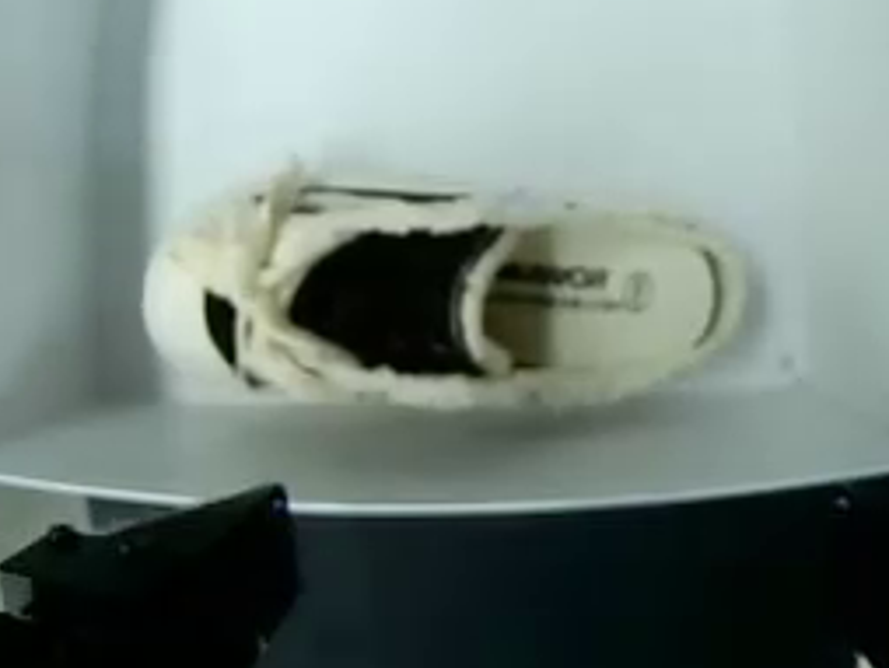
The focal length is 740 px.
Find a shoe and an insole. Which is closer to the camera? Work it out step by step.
Shoe: pixel (320, 292), depth ≈ 28.2 cm
Insole: pixel (593, 295), depth ≈ 31.3 cm
Compare the depths: 28.2 < 31.3
Closer to the camera: shoe
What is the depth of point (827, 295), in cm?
30.9
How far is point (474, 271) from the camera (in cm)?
26.6
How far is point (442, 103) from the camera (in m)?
0.34
